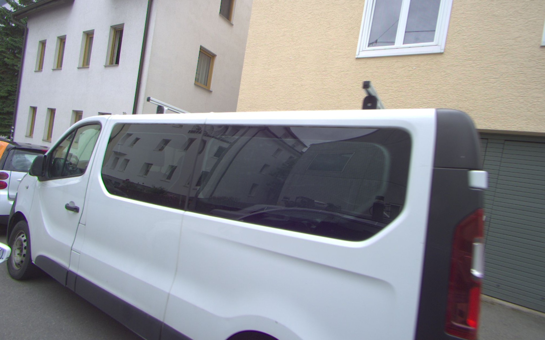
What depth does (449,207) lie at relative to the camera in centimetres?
109

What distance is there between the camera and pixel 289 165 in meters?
1.49

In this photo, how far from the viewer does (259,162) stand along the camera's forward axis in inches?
63.4

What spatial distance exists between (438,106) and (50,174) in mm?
3686

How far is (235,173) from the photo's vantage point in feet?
5.41

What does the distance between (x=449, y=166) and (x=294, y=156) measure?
2.32ft

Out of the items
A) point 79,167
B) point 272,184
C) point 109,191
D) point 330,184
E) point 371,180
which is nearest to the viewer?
point 371,180

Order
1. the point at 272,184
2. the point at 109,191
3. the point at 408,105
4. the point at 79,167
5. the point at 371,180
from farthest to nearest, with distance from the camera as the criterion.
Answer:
the point at 79,167, the point at 109,191, the point at 272,184, the point at 371,180, the point at 408,105

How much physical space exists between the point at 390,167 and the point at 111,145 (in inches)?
92.7

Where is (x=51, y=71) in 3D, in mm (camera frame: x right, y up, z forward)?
(-9402, 4311, 11853)

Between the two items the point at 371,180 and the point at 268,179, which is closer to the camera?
the point at 371,180

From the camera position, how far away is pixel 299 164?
1.48m

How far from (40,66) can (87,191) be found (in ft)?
48.2

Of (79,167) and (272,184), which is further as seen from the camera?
(79,167)

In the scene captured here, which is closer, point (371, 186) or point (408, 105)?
point (408, 105)

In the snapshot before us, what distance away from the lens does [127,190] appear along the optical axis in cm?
233

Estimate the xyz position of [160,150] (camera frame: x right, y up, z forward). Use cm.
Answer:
(-85, 19, 211)

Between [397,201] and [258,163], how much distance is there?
75cm

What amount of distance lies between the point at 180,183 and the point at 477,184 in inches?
65.8

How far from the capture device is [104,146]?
2.52 meters

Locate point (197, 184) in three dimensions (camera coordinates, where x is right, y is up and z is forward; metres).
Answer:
(-0.49, -0.04, 1.79)

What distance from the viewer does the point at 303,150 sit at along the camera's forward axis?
151 centimetres

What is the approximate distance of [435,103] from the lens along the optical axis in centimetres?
105
